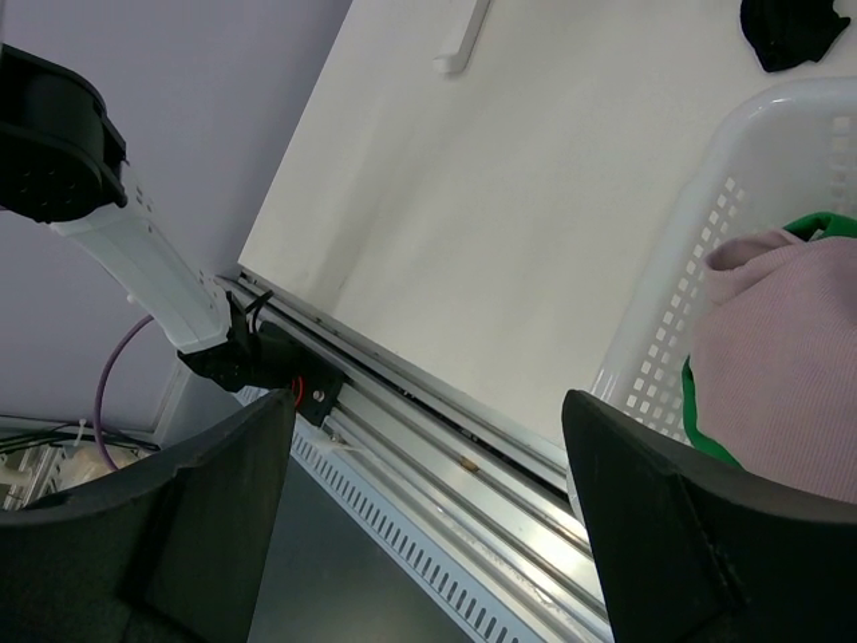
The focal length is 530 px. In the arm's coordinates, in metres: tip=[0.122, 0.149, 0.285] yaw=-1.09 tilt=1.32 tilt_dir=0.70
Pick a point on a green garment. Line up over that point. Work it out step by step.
Green garment: at (832, 224)
Spot straight below the gripper: (696, 471)
Offset right in the picture ≈ 0.106 m
Offset up in the picture ≈ 0.115 m
Picture right, in the arm's axes = (cos(yaw), sin(yaw)) = (cos(-1.09), sin(-1.09)) = (0.462, -0.887)
Picture up, in the arm's axes = (-sin(yaw), cos(yaw)) = (0.887, 0.462)
Move = offset right × picture right + offset up × picture up = 0.106 × (0.462, -0.887) + 0.115 × (0.887, 0.462) = (0.151, -0.041) m
Goal = tip + move = (0.122, 0.149) + (0.151, -0.041) = (0.273, 0.108) m
Length of the move = √(0.151² + (-0.041)²) = 0.156 m
Lined up before moving (within 0.02 m)? 0.156 ≥ 0.02, so no
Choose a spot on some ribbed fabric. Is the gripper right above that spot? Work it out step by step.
Ribbed fabric: at (774, 342)
Spot straight below the gripper: (696, 471)
Offset right in the picture ≈ 0.071 m
Offset up in the picture ≈ 0.042 m
Picture right, in the arm's axes = (cos(yaw), sin(yaw)) = (cos(-1.09), sin(-1.09)) = (0.462, -0.887)
Picture up, in the arm's axes = (-sin(yaw), cos(yaw)) = (0.887, 0.462)
Move = offset right × picture right + offset up × picture up = 0.071 × (0.462, -0.887) + 0.042 × (0.887, 0.462) = (0.070, -0.044) m
Goal = tip + move = (0.122, 0.149) + (0.070, -0.044) = (0.192, 0.105) m
Length of the move = √(0.070² + (-0.044)²) = 0.083 m
Lined up (within 0.02 m)? 0.083 ≥ 0.02, so no
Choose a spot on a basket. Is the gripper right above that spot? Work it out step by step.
Basket: at (781, 160)
Spot straight below the gripper: (696, 471)
Offset right in the picture ≈ 0.094 m
Offset up in the picture ≈ 0.158 m
Picture right, in the arm's axes = (cos(yaw), sin(yaw)) = (cos(-1.09), sin(-1.09)) = (0.462, -0.887)
Picture up, in the arm's axes = (-sin(yaw), cos(yaw)) = (0.887, 0.462)
Move = offset right × picture right + offset up × picture up = 0.094 × (0.462, -0.887) + 0.158 × (0.887, 0.462) = (0.184, -0.010) m
Goal = tip + move = (0.122, 0.149) + (0.184, -0.010) = (0.306, 0.139) m
Length of the move = √(0.184² + (-0.010)²) = 0.184 m
Lined up (within 0.02 m)? 0.184 ≥ 0.02, so no
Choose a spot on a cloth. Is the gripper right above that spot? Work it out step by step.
Cloth: at (790, 32)
Spot straight below the gripper: (696, 471)
Offset right in the picture ≈ 0.119 m
Offset up in the picture ≈ 0.284 m
Picture right, in the arm's axes = (cos(yaw), sin(yaw)) = (cos(-1.09), sin(-1.09)) = (0.462, -0.887)
Picture up, in the arm's axes = (-sin(yaw), cos(yaw)) = (0.887, 0.462)
Move = offset right × picture right + offset up × picture up = 0.119 × (0.462, -0.887) + 0.284 × (0.887, 0.462) = (0.307, 0.026) m
Goal = tip + move = (0.122, 0.149) + (0.307, 0.026) = (0.429, 0.175) m
Length of the move = √(0.307² + 0.026²) = 0.308 m
Lined up (within 0.02 m)? 0.308 ≥ 0.02, so no
